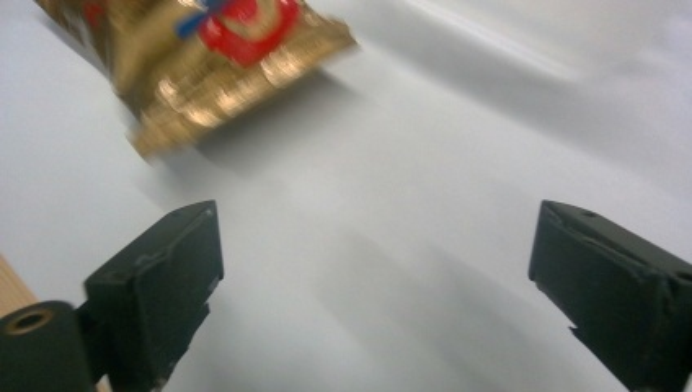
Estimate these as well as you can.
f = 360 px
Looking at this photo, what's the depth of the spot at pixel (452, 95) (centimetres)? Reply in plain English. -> Relative to the camera, the spot at pixel (452, 95) sits at a depth of 16.8 cm.
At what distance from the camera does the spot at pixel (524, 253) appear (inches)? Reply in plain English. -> From where the picture was taken, the spot at pixel (524, 253) is about 5.3 in away.
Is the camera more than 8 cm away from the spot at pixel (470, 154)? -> Yes.
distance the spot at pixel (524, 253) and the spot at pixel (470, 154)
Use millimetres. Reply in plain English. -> The Euclidean distance from the spot at pixel (524, 253) to the spot at pixel (470, 154) measures 47 mm.
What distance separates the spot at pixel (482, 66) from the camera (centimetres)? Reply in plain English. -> The spot at pixel (482, 66) has a depth from the camera of 17.4 cm.
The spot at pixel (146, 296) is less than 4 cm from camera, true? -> No.
